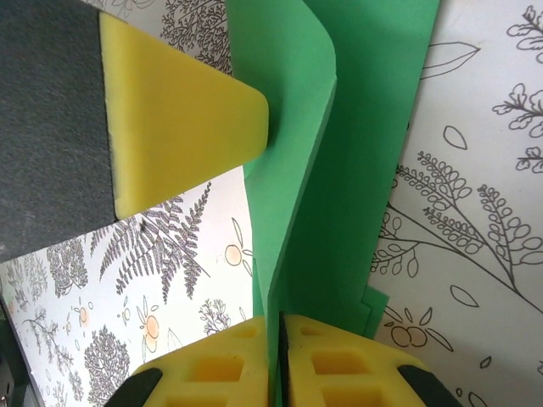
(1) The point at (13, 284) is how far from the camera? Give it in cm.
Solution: It's 30.9 cm away.
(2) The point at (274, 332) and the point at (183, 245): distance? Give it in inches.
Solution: About 3.1 in apart.
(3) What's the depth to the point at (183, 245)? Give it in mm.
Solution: The camera is 143 mm from the point at (183, 245).
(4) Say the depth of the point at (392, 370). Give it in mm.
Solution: Roughly 61 mm.
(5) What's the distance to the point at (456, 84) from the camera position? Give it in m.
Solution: Estimated at 0.078 m.
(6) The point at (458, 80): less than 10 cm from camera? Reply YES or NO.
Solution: YES
